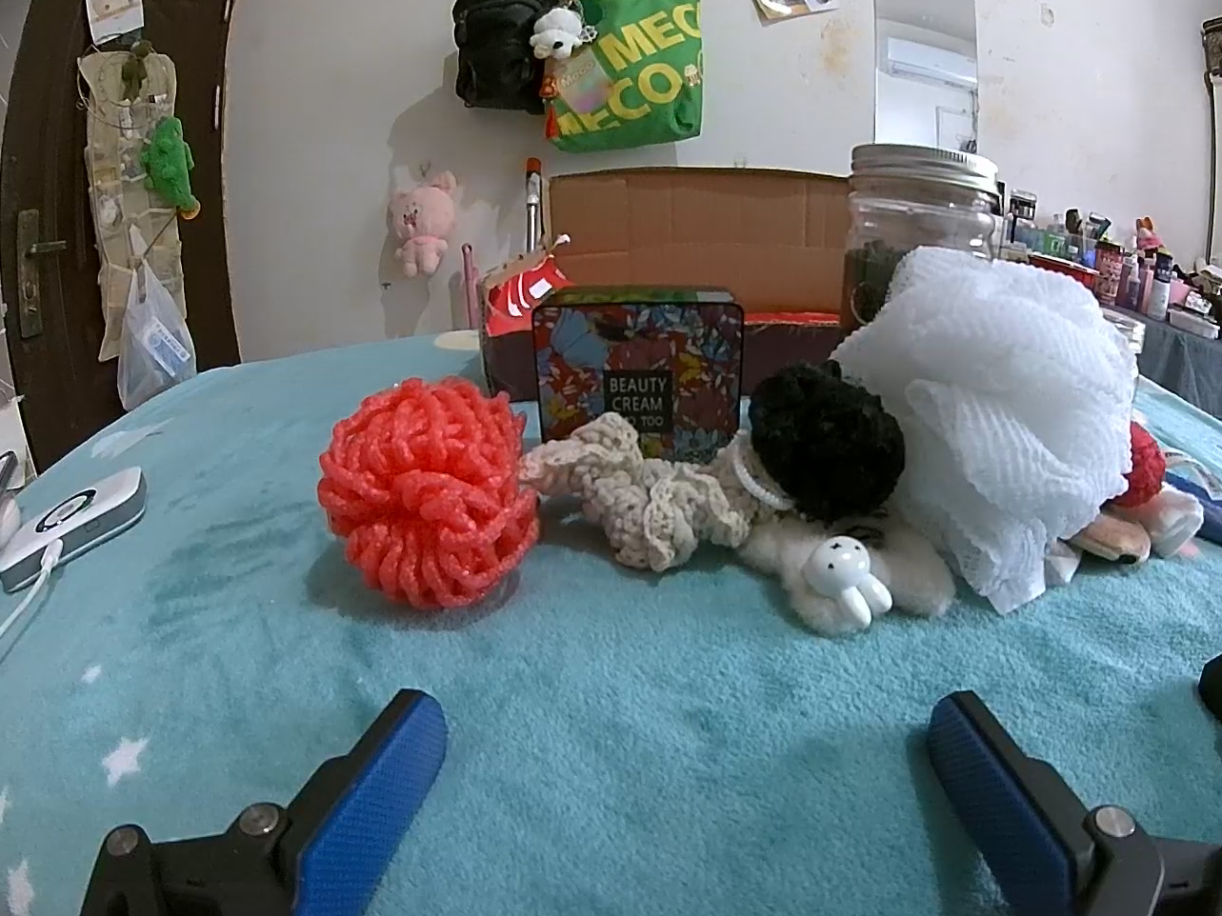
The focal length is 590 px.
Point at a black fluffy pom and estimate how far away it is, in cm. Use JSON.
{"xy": [825, 434], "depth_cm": 13.9}
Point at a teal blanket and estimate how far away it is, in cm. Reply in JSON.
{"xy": [687, 868], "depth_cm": 8.2}
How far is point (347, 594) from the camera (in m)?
0.14
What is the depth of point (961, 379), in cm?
12.5
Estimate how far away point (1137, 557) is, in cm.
14.9
